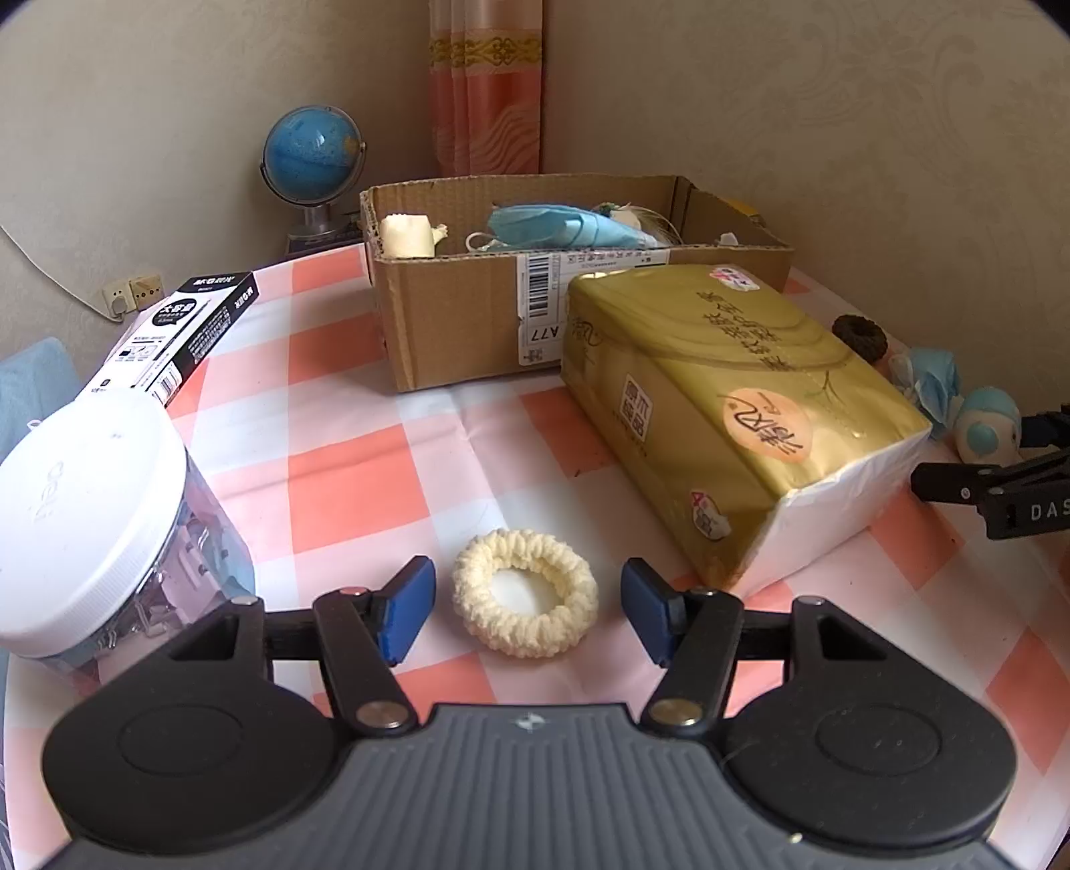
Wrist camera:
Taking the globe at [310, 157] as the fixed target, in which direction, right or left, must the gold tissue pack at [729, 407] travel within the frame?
Left.
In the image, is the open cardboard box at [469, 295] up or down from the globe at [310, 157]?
Down.
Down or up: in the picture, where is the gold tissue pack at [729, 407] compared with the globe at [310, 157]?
Down.
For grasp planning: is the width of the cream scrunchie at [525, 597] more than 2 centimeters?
Yes.
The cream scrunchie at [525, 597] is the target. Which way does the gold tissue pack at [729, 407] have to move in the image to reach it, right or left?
Left.
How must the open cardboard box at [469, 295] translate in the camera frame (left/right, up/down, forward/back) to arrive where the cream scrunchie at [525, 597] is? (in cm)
2.4 centimeters to the right, 11.2 centimeters down, 4.9 centimeters back.
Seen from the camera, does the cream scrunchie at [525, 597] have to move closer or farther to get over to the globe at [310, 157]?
Farther.
